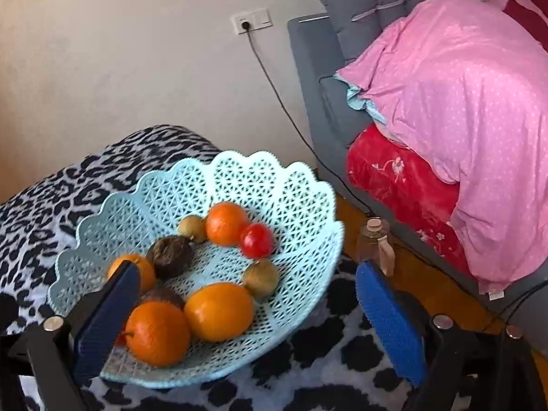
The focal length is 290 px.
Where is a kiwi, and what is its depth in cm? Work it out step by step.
Location: (260, 278)
Endpoints: (249, 265), (273, 291)
Apparent span = sqrt((273 - 249)**2 + (291 - 265)**2) = 35 px
True span ~ 2.4 cm
Distance = focal length * true span / apparent span = 290 * 2.4 / 35 = 19.9 cm
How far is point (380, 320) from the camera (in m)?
0.09
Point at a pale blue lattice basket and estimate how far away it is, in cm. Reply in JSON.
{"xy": [288, 200], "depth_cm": 23.2}
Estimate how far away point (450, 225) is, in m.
0.69
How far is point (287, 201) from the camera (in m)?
0.23
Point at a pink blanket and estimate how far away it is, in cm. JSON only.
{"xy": [461, 83], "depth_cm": 57.7}
